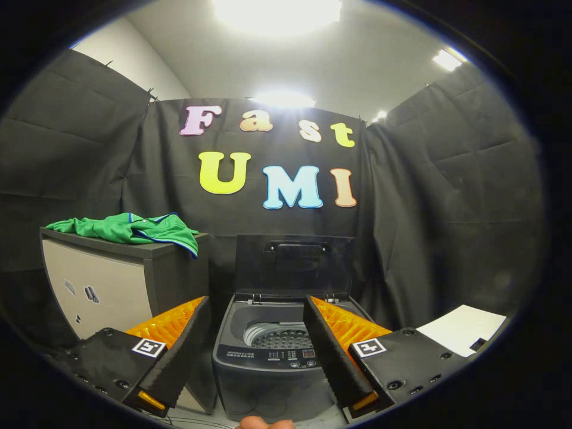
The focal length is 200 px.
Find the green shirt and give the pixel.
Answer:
(131, 228)

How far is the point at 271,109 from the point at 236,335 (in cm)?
156.1

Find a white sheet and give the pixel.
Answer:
(462, 329)

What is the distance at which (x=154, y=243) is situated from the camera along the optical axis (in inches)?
10.08

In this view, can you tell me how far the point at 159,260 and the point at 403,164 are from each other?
4.411 feet

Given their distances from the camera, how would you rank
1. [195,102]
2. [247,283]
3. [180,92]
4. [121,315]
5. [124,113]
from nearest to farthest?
1. [121,315]
2. [247,283]
3. [124,113]
4. [195,102]
5. [180,92]

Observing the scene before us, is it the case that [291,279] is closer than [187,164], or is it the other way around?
[291,279]

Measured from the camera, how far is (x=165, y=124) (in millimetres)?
982

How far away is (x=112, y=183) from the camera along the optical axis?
747mm

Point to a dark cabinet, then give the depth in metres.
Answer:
[114,286], 0.198 metres

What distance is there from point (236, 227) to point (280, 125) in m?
0.874

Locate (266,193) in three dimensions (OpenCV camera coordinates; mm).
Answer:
(-112, -143, 1136)

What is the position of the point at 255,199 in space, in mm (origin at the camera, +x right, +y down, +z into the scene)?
(-175, -98, 1113)

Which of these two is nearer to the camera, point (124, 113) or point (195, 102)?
point (124, 113)

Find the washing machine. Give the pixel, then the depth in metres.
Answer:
(265, 352), 0.284 metres

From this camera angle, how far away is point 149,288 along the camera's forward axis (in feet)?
0.689

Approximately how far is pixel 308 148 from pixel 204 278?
1121 mm

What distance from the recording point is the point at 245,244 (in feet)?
1.717

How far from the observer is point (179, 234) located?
0.314 meters

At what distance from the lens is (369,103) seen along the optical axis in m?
2.388

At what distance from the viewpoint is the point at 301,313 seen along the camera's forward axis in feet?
1.623
